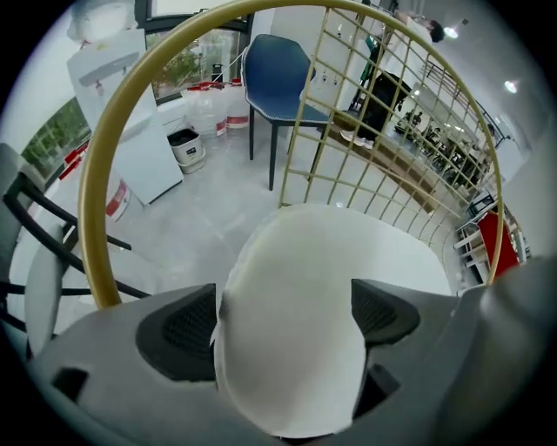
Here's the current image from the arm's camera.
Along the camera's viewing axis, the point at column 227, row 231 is 62cm out.
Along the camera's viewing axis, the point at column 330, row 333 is 10cm out.
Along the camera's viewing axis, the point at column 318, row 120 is 53cm out.
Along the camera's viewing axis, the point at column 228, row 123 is 80cm out.
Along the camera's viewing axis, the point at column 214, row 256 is 55cm out.
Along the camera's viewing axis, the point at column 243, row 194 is 74cm out.
